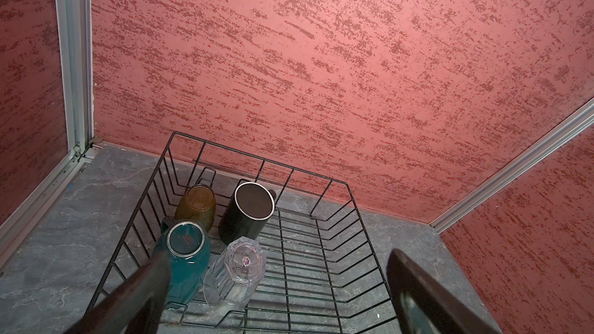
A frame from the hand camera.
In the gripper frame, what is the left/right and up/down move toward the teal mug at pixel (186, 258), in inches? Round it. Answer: 5 in to the left, 6 in down
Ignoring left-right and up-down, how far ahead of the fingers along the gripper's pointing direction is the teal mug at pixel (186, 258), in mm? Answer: 119 mm
